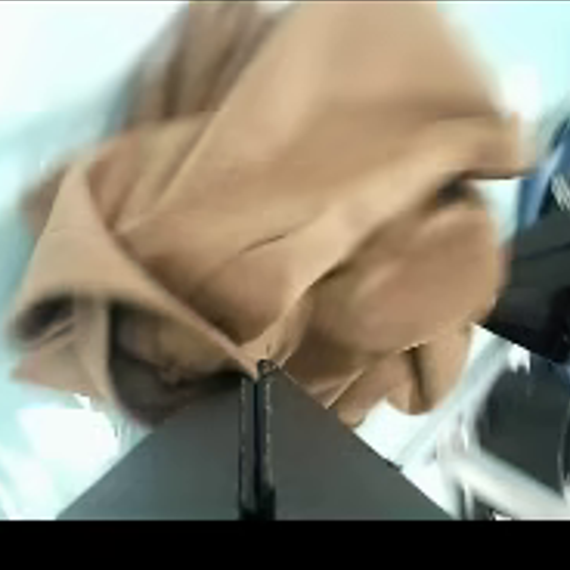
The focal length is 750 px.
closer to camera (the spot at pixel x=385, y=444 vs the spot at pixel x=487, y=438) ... the spot at pixel x=385, y=444
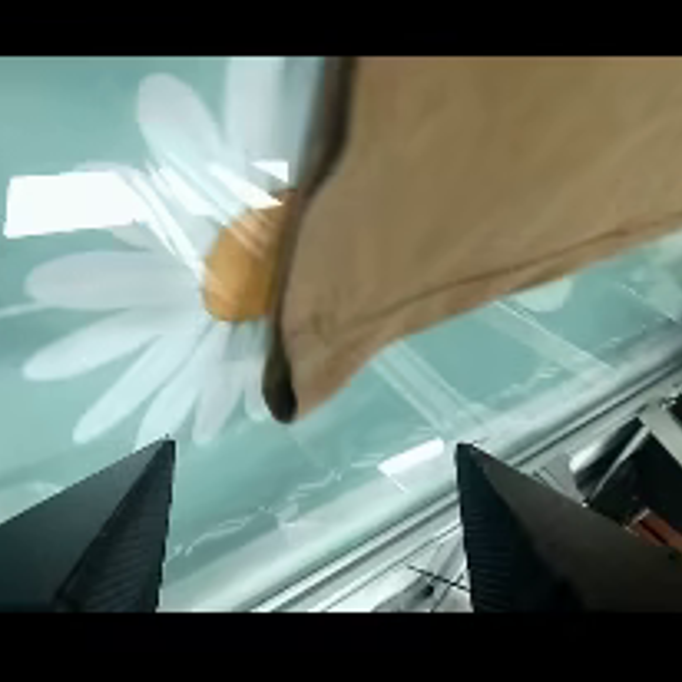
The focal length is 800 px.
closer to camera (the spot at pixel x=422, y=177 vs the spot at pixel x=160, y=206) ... the spot at pixel x=160, y=206
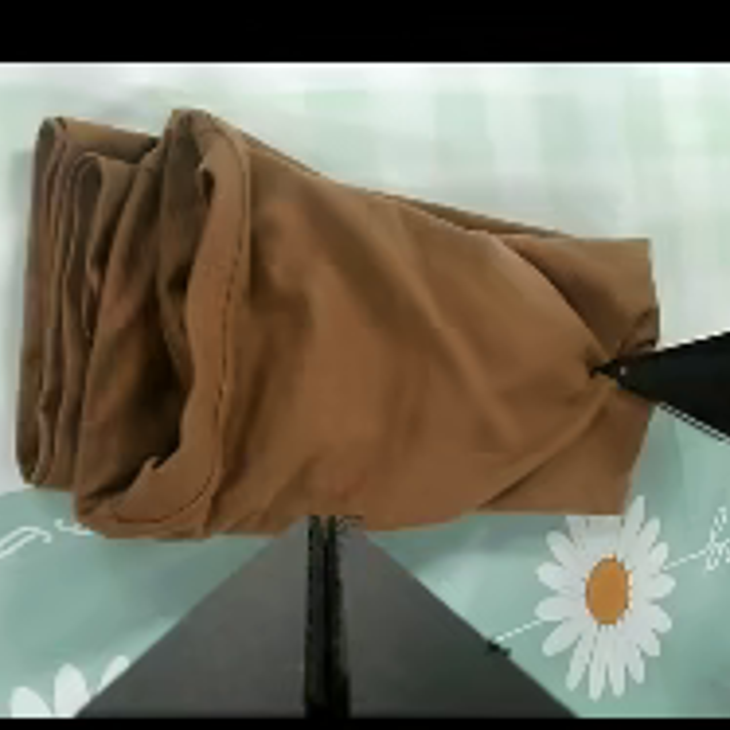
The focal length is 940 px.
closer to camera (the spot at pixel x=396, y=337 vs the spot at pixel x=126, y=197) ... the spot at pixel x=126, y=197
